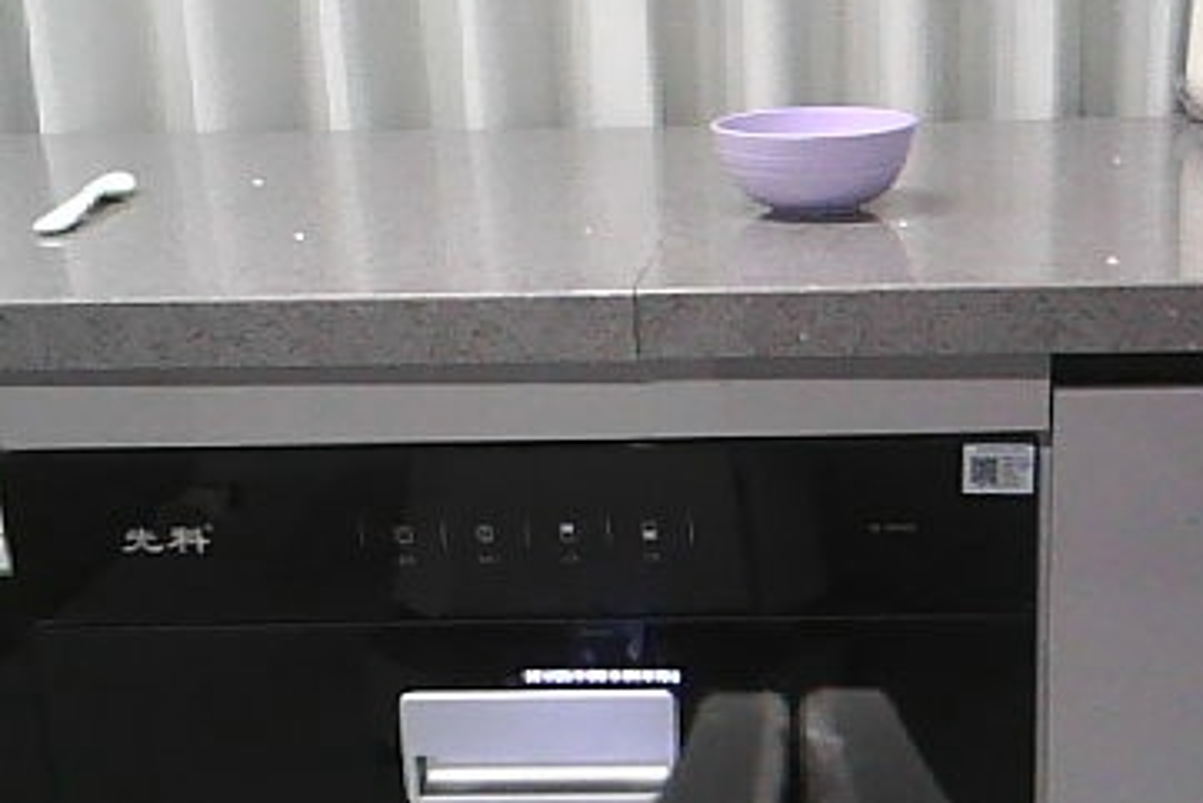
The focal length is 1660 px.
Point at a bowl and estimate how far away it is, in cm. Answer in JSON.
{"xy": [804, 161], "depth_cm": 103.2}
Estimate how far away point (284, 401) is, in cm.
89.7
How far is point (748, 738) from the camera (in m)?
0.109
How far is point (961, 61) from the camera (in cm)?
148.0
